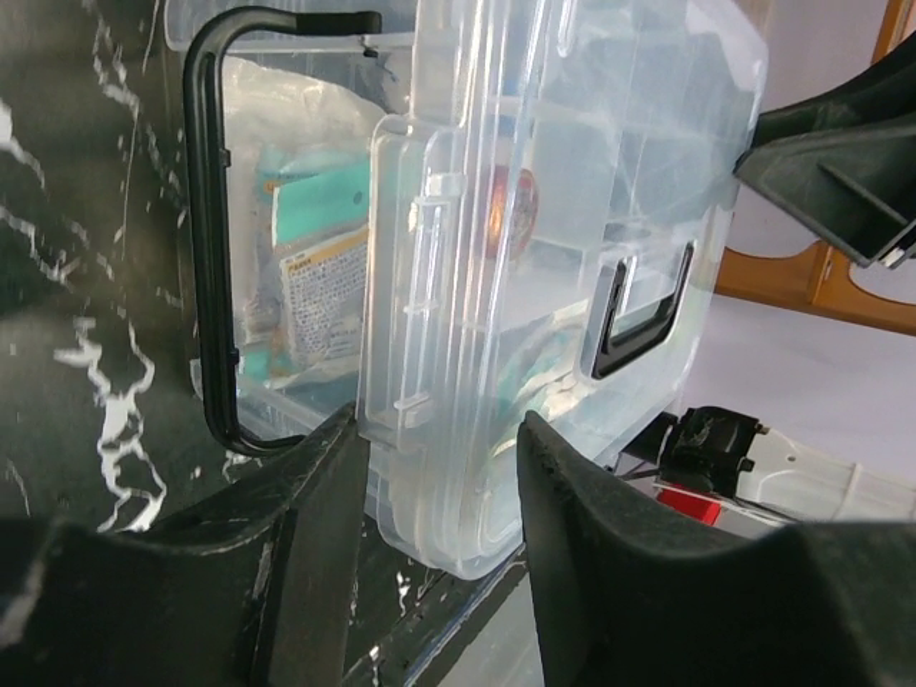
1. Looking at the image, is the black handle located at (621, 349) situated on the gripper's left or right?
Right for the black handle located at (621, 349).
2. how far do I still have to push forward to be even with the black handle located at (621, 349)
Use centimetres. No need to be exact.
Close to 6 cm.
